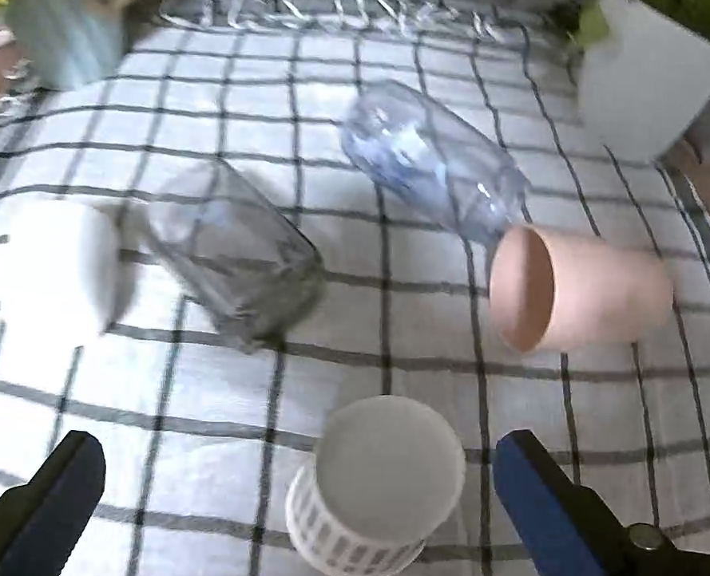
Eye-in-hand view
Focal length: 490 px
- Does the camera see the spot at (x=385, y=493) at a greater distance than the spot at (x=309, y=225)?
- no
- Does the camera see the spot at (x=550, y=538) at a greater distance than the spot at (x=111, y=568)?
- no
- Tell me the distance between the camera and the spot at (x=185, y=382). Use a full sentence.
- The distance from the camera to the spot at (x=185, y=382) is 25.0 cm.
- Taking depth into account, what's the distance between the spot at (x=169, y=211) and the spot at (x=192, y=347)? Use a full sentence.
- The spot at (x=192, y=347) lies at a distance from the spot at (x=169, y=211) of about 8.3 cm.
